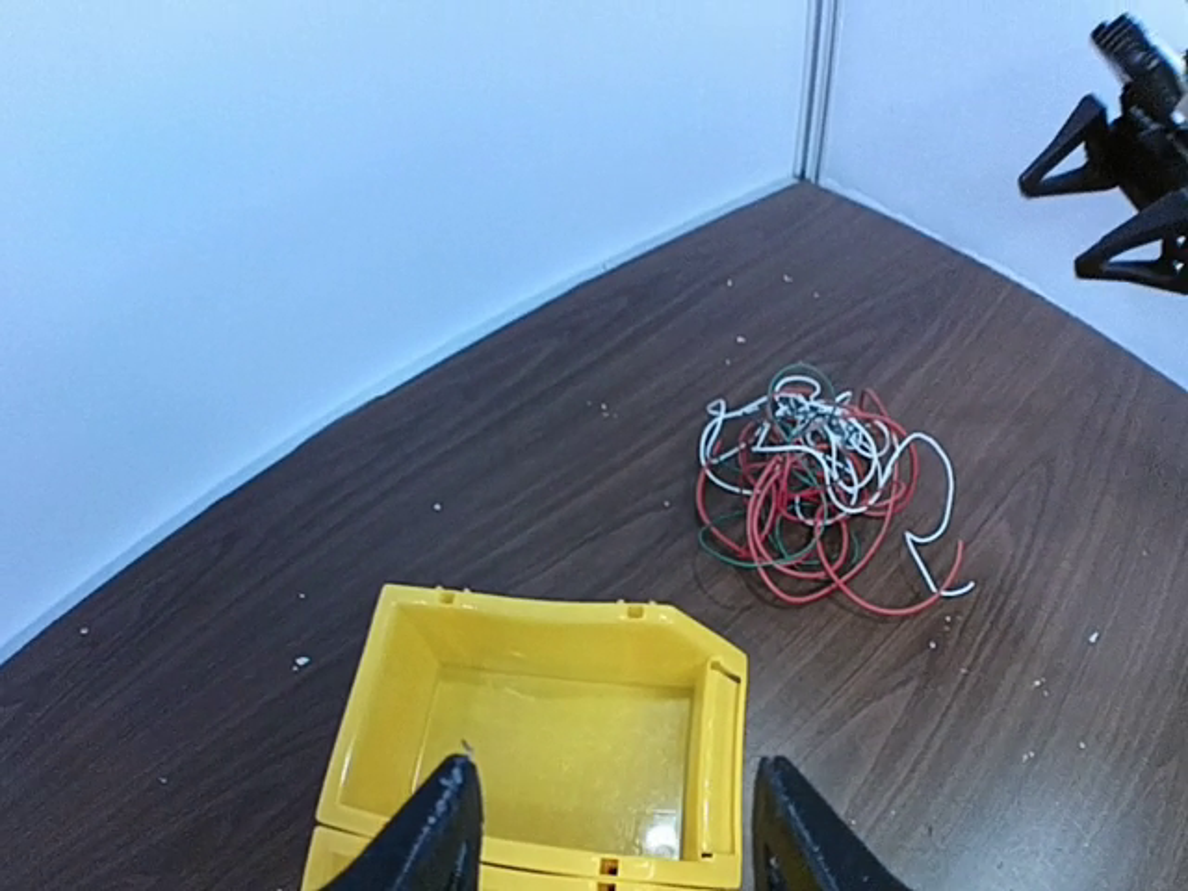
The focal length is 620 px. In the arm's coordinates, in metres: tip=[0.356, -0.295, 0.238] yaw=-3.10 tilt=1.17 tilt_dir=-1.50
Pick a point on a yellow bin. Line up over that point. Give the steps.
Yellow bin: at (596, 713)
Going straight down, the gripper lands at: (636, 870)
Gap right in the picture ≈ -0.022 m
Gap up in the picture ≈ 0.093 m
Picture right, in the arm's axes = (cos(yaw), sin(yaw)) = (cos(-3.10), sin(-3.10)) = (-0.999, -0.042)
Picture up, in the arm's axes = (-sin(yaw), cos(yaw)) = (0.042, -0.999)
Move = gap right × picture right + gap up × picture up = -0.022 × (-0.999, -0.042) + 0.093 × (0.042, -0.999) = (0.026, -0.092) m
Target = tip + move = (0.356, -0.295) + (0.026, -0.092) = (0.382, -0.387) m
Distance to move = √(0.026² + (-0.092)²) = 0.096 m
Lined up to begin with (within 0.02 m)? 0.096 ≥ 0.02, so no
